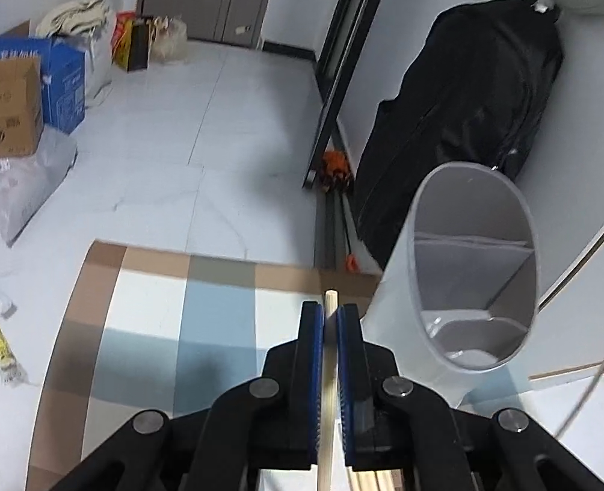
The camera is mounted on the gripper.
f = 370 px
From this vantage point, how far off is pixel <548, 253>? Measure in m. Maybe 0.415 m.
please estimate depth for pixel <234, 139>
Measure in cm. It's roughly 131.5 cm from the lens.
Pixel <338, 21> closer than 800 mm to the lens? No.
